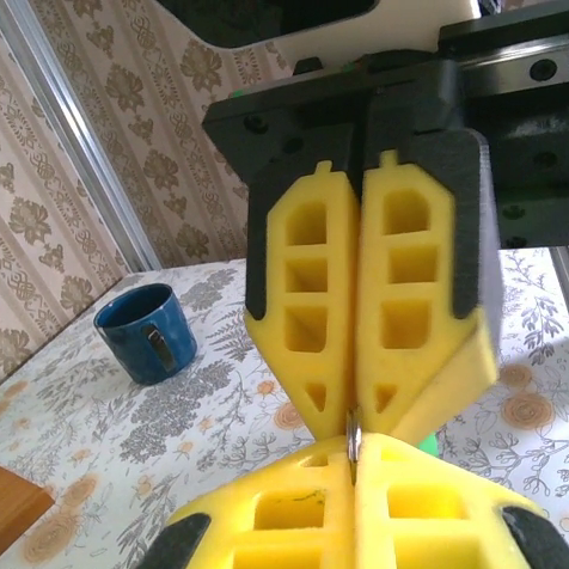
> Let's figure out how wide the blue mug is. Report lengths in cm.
The blue mug: about 8.4cm.
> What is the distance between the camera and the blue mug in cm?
Around 48.2cm.
